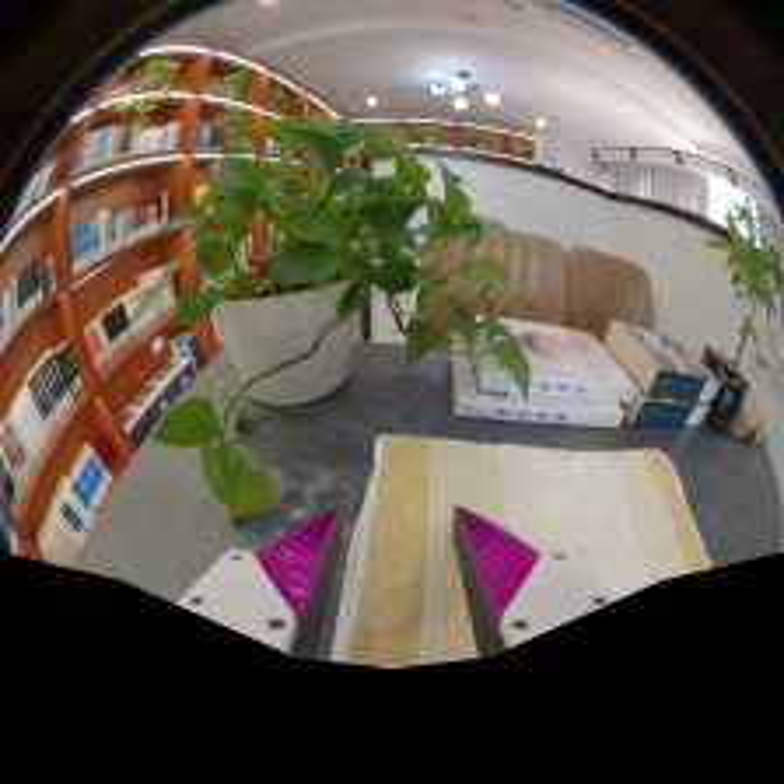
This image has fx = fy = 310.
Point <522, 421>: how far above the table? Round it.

It's 0cm up.

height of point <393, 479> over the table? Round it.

It's 2cm up.

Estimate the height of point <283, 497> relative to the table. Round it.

It's 0cm up.

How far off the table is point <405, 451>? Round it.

It's 2cm up.

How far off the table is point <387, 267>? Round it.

Its height is 14cm.

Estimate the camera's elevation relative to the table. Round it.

It's 21cm up.

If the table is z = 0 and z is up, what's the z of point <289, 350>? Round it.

Its height is 7cm.

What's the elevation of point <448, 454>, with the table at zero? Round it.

It's 2cm up.

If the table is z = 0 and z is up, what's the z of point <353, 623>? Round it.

It's 2cm up.

